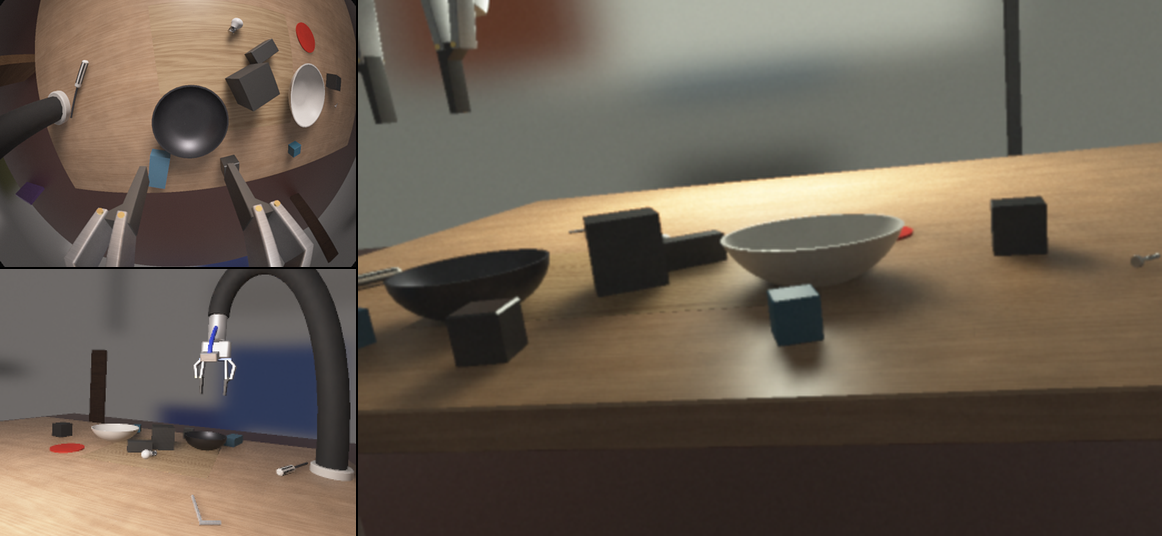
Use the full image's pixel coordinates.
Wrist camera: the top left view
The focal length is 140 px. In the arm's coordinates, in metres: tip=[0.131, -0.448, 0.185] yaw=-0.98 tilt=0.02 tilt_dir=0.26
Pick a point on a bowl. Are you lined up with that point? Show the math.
Bowl: at (190, 121)
Where the gripper would land: (181, 119)
Error right in the picture ≈ 0.016 m
Error up in the picture ≈ -0.006 m
Picture right, in the arm's axes = (cos(yaw), sin(yaw)) = (cos(-0.98), sin(-0.98)) = (0.557, -0.830)
Picture up, in the arm's axes = (-sin(yaw), cos(yaw)) = (0.830, 0.557)
Move = error right · picture right + error up · picture up = 0.016 · (0.557, -0.830) + (-0.006) · (0.830, 0.557) = (0.004, -0.017) m
Goal = tip + move = (0.131, -0.448) + (0.004, -0.017) = (0.135, -0.465) m
Distance to move = √(0.004² + (-0.017)²) = 0.017 m
Lined up (within 0.02 m)? 0.017 < 0.02, so yes
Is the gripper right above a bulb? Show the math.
Bulb: at (235, 25)
Where the gripper would land: (181, 119)
Error right in the picture ≈ 0.108 m
Error up in the picture ≈ 0.194 m
Picture right, in the arm's axes = (cos(yaw), sin(yaw)) = (cos(-0.98), sin(-0.98)) = (0.557, -0.830)
Picture up, in the arm's axes = (-sin(yaw), cos(yaw)) = (0.830, 0.557)
Move = error right · picture right + error up · picture up = 0.108 · (0.557, -0.830) + 0.194 · (0.830, 0.557) = (0.221, 0.018) m
Goal = tip + move = (0.131, -0.448) + (0.221, 0.018) = (0.352, -0.430) m
Distance to move = √(0.221² + 0.018²) = 0.222 m
Lined up (within 0.02 m)? 0.222 ≥ 0.02, so no
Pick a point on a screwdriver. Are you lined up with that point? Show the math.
Screwdriver: at (79, 82)
Where the gripper would land: (181, 119)
Error right in the picture ≈ -0.221 m
Error up in the picture ≈ 0.103 m
Picture right, in the arm's axes = (cos(yaw), sin(yaw)) = (cos(-0.98), sin(-0.98)) = (0.557, -0.830)
Picture up, in the arm's axes = (-sin(yaw), cos(yaw)) = (0.830, 0.557)
Move = error right · picture right + error up · picture up = -0.221 · (0.557, -0.830) + 0.103 · (0.830, 0.557) = (-0.038, 0.241) m
Goal = tip + move = (0.131, -0.448) + (-0.038, 0.241) = (0.093, -0.207) m
Distance to move = √((-0.038)² + 0.241²) = 0.244 m
Lined up (within 0.02 m)? 0.244 ≥ 0.02, so no
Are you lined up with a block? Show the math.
Block: at (159, 168)
Where the gripper would land: (181, 119)
Error right in the picture ≈ -0.054 m
Error up in the picture ≈ -0.104 m
Picture right, in the arm's axes = (cos(yaw), sin(yaw)) = (cos(-0.98), sin(-0.98)) = (0.557, -0.830)
Picture up, in the arm's axes = (-sin(yaw), cos(yaw)) = (0.830, 0.557)
Move = error right · picture right + error up · picture up = -0.054 · (0.557, -0.830) + (-0.104) · (0.830, 0.557) = (-0.116, -0.013) m
Goal = tip + move = (0.131, -0.448) + (-0.116, -0.013) = (0.015, -0.461) m
Distance to move = √((-0.116)² + (-0.013)²) = 0.117 m
Lined up (within 0.02 m)? 0.117 ≥ 0.02, so no
